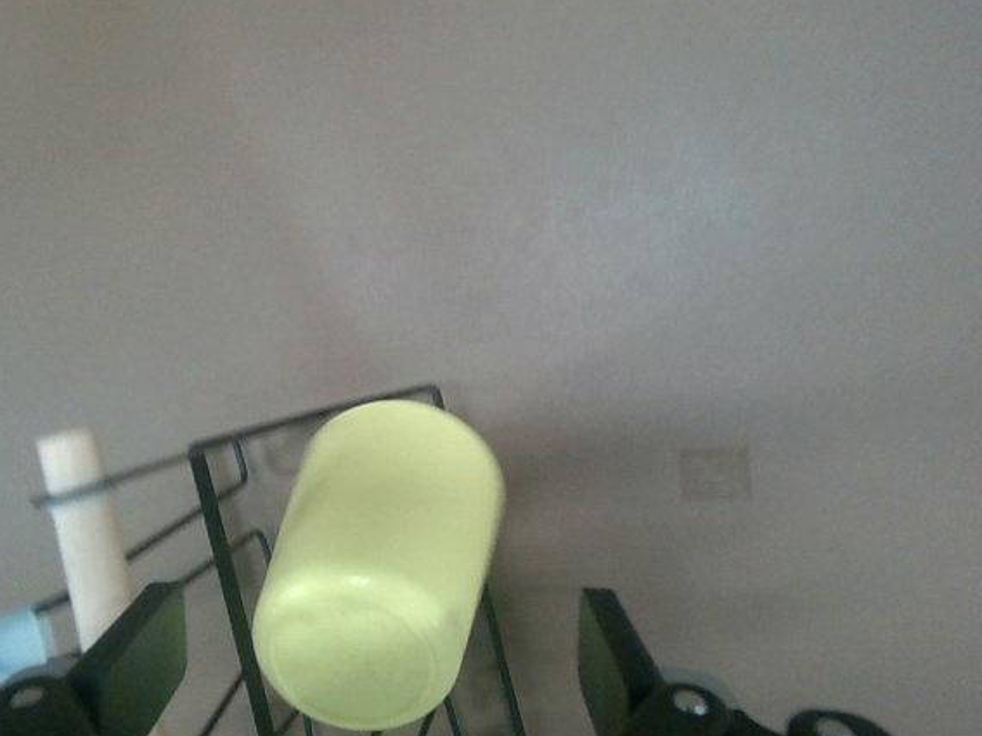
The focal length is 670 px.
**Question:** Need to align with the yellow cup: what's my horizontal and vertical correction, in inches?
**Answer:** left by 0.1 inches and up by 0.4 inches

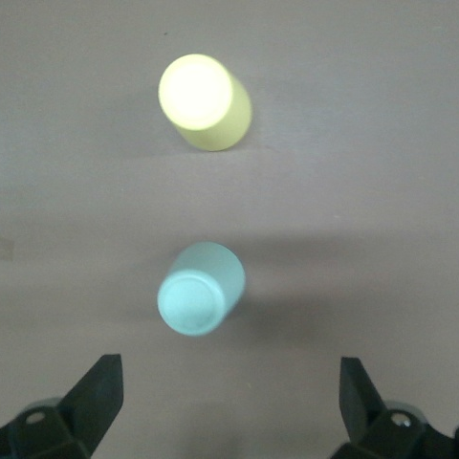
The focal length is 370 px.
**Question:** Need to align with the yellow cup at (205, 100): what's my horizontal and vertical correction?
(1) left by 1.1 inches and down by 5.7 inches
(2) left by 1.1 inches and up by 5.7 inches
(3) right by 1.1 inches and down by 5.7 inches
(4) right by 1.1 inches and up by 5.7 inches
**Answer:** (2) left by 1.1 inches and up by 5.7 inches

